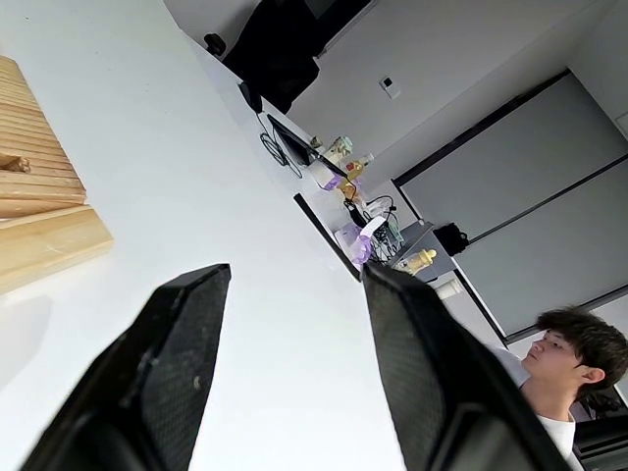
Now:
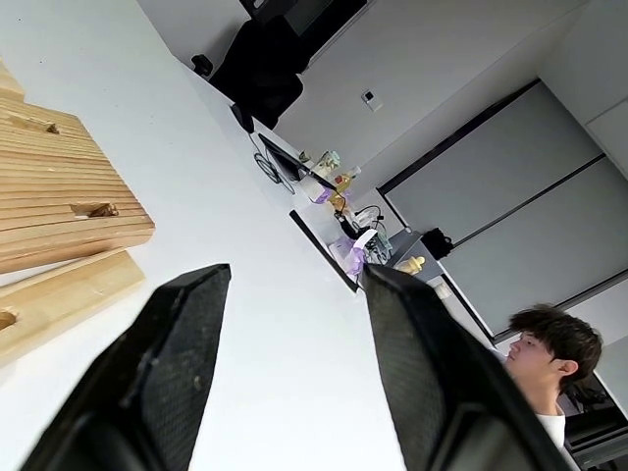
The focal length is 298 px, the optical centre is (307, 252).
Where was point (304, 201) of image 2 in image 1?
[312, 186]
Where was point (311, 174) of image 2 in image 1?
[320, 158]
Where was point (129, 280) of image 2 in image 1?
[93, 239]
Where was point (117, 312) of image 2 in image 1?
[80, 274]
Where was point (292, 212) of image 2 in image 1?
[297, 196]
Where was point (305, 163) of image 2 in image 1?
[316, 148]
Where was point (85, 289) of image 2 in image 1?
[39, 245]
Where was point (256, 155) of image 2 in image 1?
[262, 135]
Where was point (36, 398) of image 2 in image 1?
out of view
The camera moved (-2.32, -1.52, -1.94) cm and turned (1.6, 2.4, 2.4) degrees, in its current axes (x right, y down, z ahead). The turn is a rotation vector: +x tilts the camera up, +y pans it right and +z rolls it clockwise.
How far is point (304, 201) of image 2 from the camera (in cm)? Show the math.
Same point in image 1: (312, 186)
Lens distortion: small
Without the rotation = (312, 186) rotated by (-1.6, -2.4, -2.4) degrees = (297, 195)
Shift in x = 297 - 304 = -7 px, too small to triangulate
Depth: about 74.2 cm
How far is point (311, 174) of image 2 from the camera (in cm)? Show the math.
Same point in image 1: (320, 158)
Lens distortion: small
Without the rotation = (320, 158) rotated by (-1.6, -2.4, -2.4) degrees = (304, 167)
Shift in x = 304 - 311 = -7 px, too small to triangulate
Depth: about 92.2 cm
